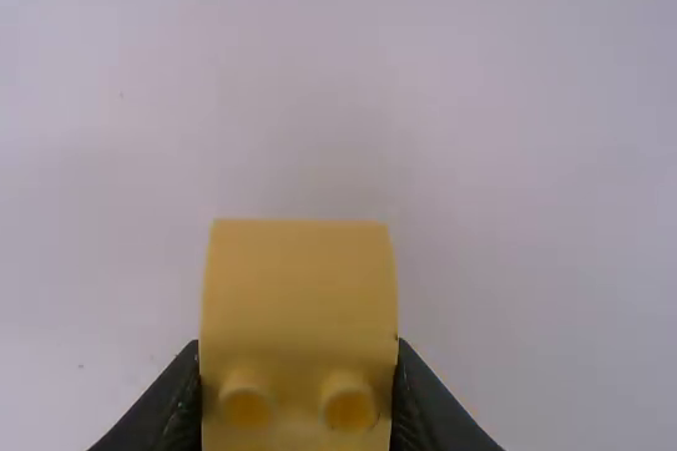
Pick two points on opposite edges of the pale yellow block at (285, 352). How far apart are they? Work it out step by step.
Actual size: about 3.2 cm
Edge pixels: (200, 352), (397, 352)
Size in pixels = 397 - 200 = 197 px
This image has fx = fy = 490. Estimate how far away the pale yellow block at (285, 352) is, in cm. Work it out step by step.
Distance from the camera = focal length * actual size / size in pixels = 490 * 3.2 / 197 = 8.0 cm
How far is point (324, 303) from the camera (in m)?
0.080
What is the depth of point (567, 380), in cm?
17.5
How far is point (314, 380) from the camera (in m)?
0.079
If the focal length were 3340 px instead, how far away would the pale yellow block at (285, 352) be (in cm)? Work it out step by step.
Distance from the camera = focal length * actual size / size in pixels = 3340 * 3.2 / 197 = 54.3 cm
